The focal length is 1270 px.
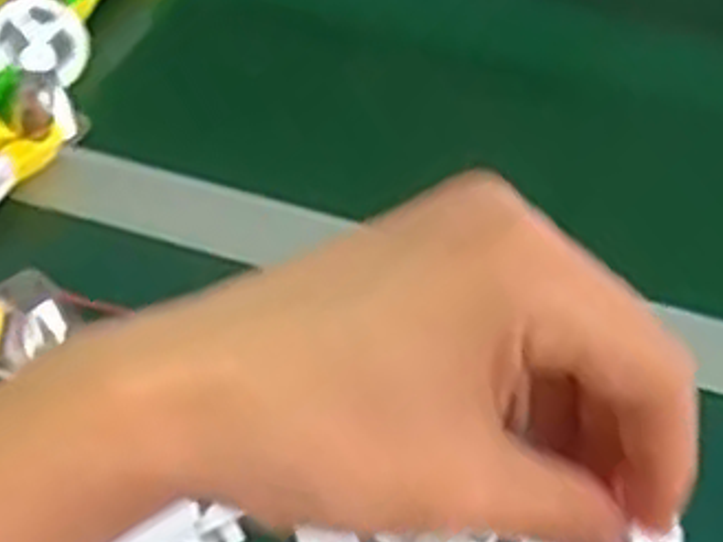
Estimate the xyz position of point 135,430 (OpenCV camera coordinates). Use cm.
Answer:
(-4.5, 3.2, 24.9)

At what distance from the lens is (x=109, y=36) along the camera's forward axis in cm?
70.1

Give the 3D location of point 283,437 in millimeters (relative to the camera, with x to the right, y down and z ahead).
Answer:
(-16, 33, 252)

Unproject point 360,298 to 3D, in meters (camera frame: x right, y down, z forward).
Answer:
(0.000, 0.006, 0.254)

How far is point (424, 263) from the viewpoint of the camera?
0.26 metres

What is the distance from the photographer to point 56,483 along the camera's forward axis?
0.818ft

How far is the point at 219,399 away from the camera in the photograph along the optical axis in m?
0.25

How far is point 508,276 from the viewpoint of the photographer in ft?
0.84

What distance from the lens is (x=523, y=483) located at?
0.882 ft

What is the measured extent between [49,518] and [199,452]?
0.03 metres

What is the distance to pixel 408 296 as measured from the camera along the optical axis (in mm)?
254

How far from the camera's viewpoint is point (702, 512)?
0.45 metres

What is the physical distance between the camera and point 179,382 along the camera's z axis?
9.88 inches
